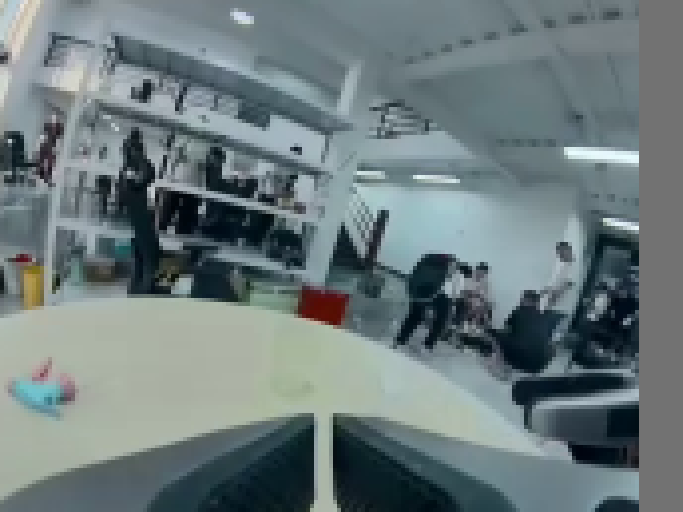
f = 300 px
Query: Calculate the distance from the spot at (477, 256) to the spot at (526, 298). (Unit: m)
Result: 1.68
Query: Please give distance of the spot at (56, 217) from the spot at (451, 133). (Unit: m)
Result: 3.84
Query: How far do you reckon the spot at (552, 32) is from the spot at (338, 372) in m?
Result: 2.49
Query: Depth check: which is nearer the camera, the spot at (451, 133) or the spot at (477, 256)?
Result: spot at (451, 133)
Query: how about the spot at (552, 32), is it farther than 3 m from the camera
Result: No
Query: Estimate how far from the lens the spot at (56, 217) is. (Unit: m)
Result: 1.39
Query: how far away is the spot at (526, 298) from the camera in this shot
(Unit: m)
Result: 2.84
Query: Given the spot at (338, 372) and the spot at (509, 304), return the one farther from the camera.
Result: spot at (509, 304)
